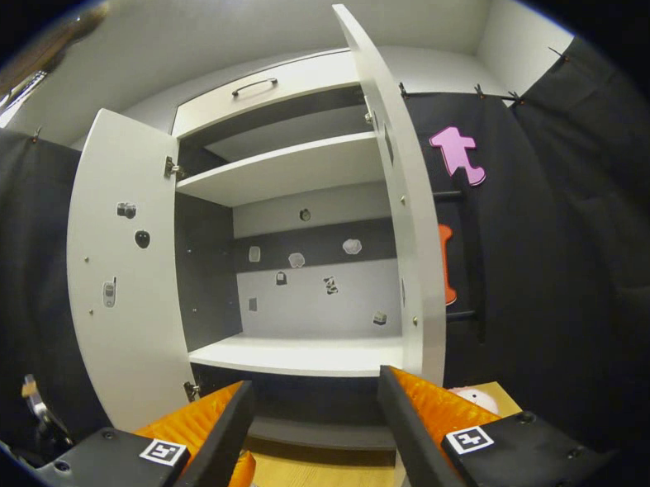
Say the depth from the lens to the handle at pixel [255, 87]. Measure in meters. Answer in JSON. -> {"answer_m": 0.521}
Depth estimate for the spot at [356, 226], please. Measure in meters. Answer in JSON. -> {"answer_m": 0.714}
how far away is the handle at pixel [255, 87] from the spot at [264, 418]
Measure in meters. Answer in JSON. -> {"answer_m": 0.910}
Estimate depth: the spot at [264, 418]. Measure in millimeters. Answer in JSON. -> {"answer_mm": 492}
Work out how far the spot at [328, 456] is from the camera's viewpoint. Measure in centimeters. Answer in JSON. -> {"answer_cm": 45.8}
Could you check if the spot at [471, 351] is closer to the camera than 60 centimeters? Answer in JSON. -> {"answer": false}
